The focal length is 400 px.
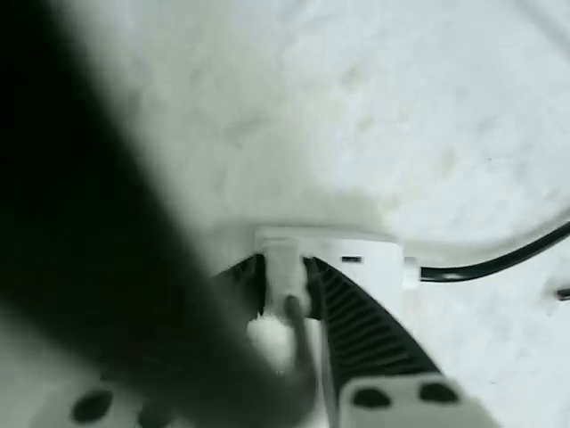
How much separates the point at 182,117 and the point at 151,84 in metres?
0.015

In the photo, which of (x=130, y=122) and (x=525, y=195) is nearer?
(x=130, y=122)

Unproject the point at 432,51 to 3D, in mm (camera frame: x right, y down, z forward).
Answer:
(57, -59, 152)

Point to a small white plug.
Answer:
(286, 272)

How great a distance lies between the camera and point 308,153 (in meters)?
0.146

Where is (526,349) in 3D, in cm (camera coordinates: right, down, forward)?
(9.7, 5.5, 15.9)

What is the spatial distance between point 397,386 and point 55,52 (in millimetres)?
141

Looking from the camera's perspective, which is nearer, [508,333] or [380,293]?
[380,293]

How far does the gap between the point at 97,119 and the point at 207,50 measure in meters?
0.044

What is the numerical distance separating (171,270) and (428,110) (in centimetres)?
11.1

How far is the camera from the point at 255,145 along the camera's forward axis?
14.3 centimetres

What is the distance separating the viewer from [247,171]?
14.3cm

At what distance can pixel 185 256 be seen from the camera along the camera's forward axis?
0.463 ft

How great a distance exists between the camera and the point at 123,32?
136mm

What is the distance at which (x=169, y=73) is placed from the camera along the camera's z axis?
0.456 ft

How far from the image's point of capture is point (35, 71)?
0.133m

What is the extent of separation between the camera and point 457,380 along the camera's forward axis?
155 millimetres
